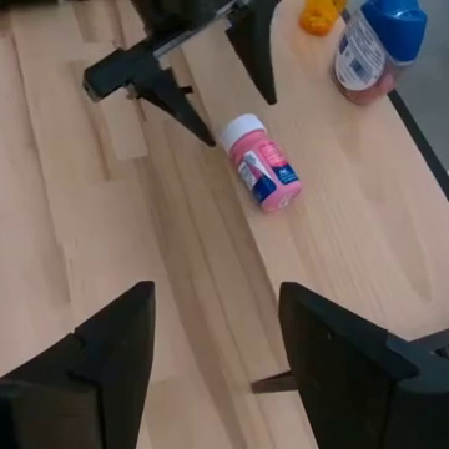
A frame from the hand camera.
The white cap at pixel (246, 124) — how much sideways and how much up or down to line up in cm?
right 4.0 cm and up 1.8 cm

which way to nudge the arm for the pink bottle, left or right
right

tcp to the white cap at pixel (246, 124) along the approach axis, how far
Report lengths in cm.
25.0 cm

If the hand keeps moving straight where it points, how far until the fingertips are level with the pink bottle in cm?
22.2 cm

